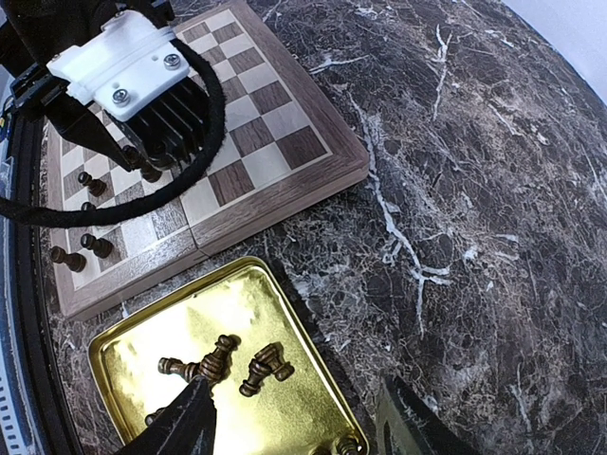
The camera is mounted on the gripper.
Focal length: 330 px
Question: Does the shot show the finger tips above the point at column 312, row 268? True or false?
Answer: False.

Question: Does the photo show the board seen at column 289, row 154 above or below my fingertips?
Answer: Above.

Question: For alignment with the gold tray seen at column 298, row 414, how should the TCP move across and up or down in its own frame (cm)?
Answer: 0.2 centimeters to the right; 12.1 centimeters down.

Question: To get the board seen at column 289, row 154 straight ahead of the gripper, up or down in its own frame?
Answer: Up.

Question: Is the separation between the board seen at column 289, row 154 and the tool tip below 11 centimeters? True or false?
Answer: False.

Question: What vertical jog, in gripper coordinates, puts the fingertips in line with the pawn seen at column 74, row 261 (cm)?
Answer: 3.5 centimeters down.

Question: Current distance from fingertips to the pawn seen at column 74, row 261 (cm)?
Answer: About 22.8 centimeters.

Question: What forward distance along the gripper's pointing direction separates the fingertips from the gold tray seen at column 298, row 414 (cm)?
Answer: About 6.6 centimeters.

